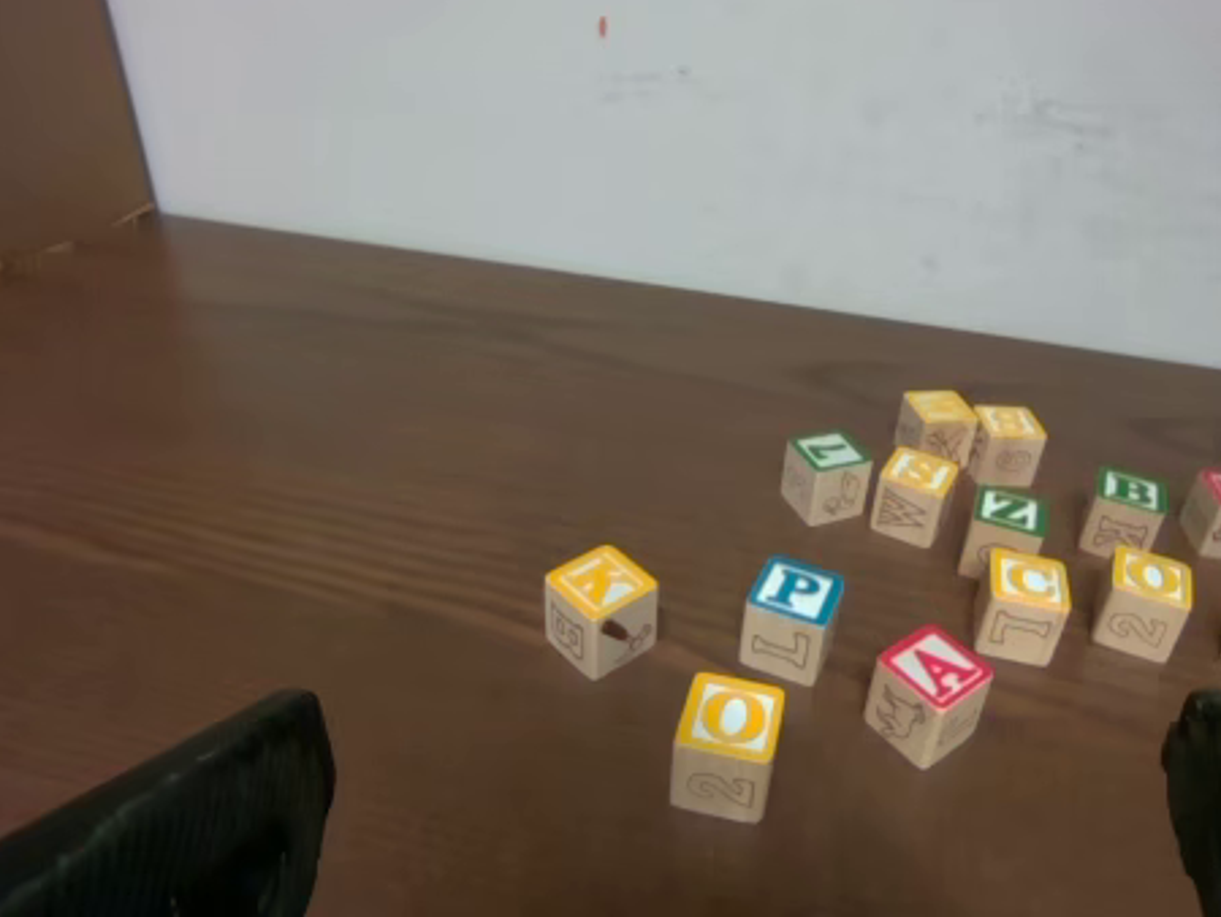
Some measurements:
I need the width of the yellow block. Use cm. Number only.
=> 4.5
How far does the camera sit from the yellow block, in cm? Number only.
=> 30.4
